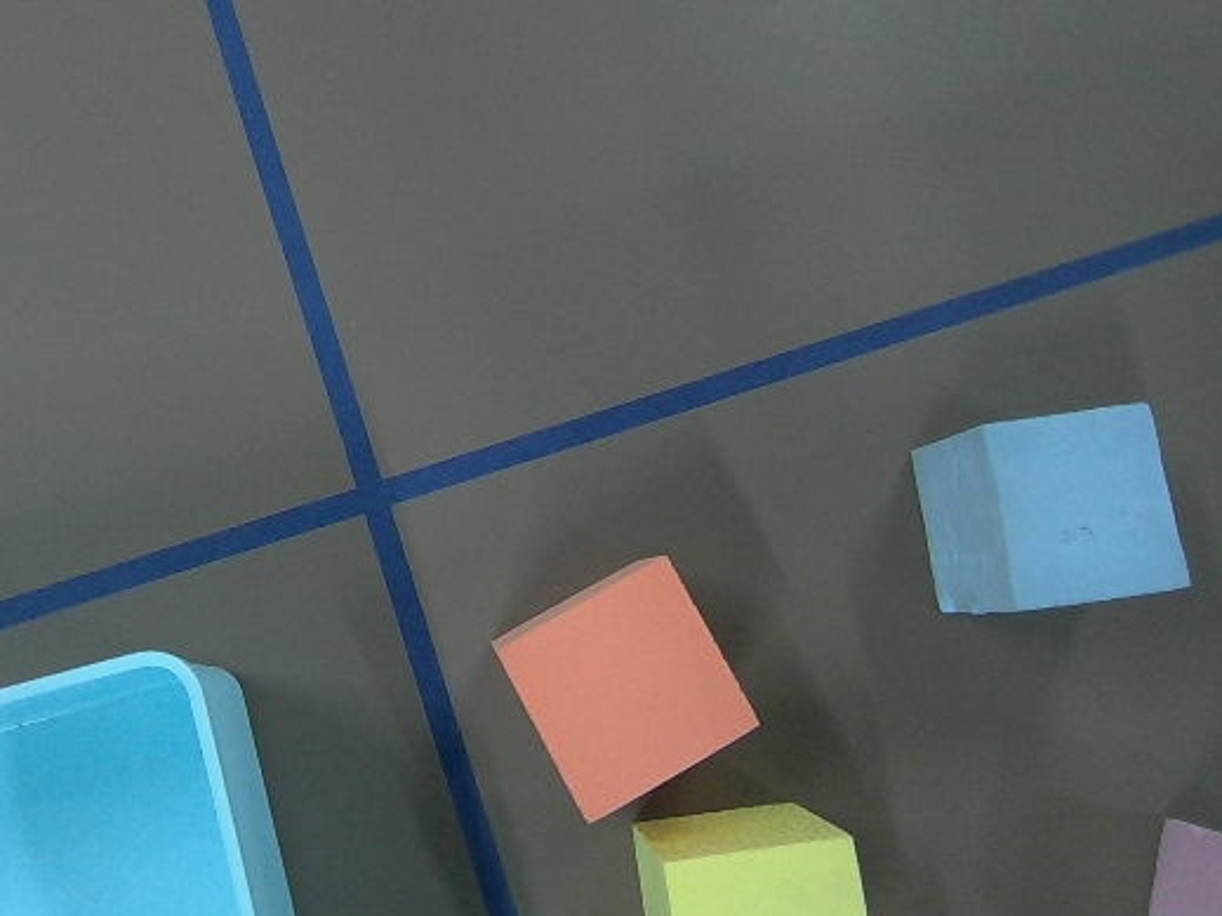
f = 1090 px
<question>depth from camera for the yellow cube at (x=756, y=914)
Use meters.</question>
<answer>0.329 metres</answer>
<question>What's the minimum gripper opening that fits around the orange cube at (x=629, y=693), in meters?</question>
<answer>0.061 metres</answer>
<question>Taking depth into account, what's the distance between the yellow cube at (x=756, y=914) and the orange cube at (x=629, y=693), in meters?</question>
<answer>0.075 metres</answer>
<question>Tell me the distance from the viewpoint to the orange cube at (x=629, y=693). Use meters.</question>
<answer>0.341 metres</answer>
